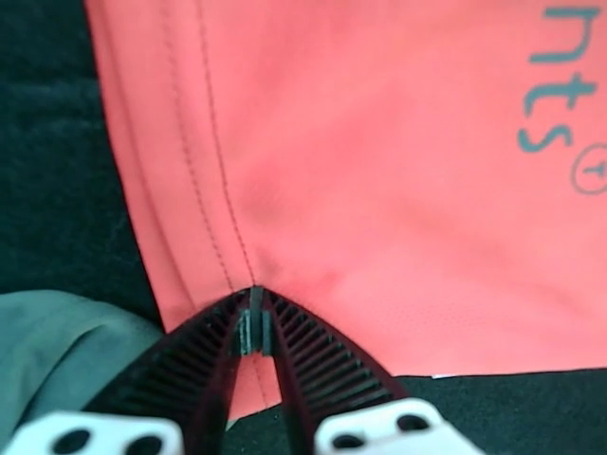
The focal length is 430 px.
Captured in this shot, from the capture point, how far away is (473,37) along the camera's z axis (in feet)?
0.394

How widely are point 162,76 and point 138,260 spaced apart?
5.3 cm

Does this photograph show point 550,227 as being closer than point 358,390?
No

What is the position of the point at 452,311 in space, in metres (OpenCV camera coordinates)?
(0.052, 0.031, 0.148)

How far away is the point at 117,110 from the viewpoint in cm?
11.2

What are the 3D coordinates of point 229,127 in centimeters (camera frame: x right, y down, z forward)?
(-1.9, -2.5, 11.2)

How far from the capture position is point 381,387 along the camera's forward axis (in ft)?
0.280

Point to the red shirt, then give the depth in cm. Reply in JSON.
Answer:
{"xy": [379, 190], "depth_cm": 13.0}

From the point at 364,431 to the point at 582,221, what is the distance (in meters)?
0.114

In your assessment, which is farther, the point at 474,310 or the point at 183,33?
the point at 474,310

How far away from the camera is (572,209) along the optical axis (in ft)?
0.467

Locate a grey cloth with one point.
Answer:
(57, 352)

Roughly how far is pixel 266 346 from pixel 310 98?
2.68 inches

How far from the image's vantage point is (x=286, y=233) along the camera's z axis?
12.7cm

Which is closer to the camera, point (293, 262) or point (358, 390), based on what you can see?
point (358, 390)

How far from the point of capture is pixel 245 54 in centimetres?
10.8

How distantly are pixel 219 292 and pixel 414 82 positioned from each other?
0.272 ft

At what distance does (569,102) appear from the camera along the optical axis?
0.131 m

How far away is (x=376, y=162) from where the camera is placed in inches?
4.99
